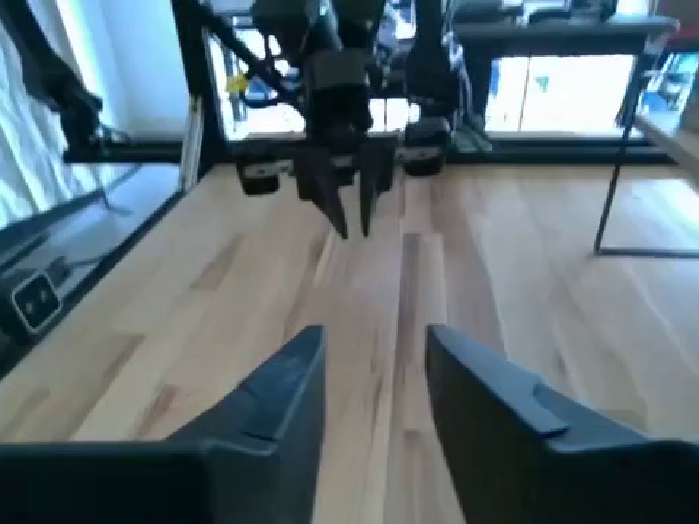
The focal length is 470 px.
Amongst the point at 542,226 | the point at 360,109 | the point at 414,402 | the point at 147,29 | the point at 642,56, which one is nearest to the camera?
the point at 414,402

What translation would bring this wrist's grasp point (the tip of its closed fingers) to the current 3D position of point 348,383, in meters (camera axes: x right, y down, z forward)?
(-0.009, 0.073, 0.252)

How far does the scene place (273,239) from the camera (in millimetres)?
557

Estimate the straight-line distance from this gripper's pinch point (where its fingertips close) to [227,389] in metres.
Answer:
0.28

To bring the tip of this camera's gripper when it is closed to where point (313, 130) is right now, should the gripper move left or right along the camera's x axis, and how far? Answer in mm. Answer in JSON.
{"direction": "left", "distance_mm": 38}

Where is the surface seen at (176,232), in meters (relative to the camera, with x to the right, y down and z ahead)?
(-0.213, -0.037, 0.579)

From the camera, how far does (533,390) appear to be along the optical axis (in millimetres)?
74

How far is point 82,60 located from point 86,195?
0.68m

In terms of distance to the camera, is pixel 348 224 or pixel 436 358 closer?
pixel 436 358

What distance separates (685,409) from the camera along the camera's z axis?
330mm

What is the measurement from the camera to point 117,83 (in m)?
2.67

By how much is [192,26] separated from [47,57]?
0.24 meters

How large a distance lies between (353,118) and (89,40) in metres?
2.62

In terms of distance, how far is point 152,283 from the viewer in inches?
19.14

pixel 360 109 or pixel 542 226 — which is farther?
pixel 542 226

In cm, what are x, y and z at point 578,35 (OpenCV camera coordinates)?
(45.9, -45.4, 95.6)

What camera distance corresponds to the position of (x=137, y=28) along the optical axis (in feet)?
8.32

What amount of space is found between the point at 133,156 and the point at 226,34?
10.52 inches

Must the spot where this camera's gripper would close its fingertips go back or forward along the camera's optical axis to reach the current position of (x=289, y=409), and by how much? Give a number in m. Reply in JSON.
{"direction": "back", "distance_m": 0.043}

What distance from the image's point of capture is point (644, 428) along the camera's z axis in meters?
0.32

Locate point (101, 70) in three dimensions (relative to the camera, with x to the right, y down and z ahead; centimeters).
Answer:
(-133.8, -103.1, 251.4)

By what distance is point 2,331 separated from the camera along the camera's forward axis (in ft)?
1.29

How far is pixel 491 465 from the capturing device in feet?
0.24

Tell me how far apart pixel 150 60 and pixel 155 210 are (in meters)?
2.41

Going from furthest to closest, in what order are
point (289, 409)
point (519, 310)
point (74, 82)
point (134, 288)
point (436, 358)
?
point (74, 82) → point (134, 288) → point (519, 310) → point (436, 358) → point (289, 409)

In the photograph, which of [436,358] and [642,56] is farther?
[642,56]

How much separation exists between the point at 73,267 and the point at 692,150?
0.56 m
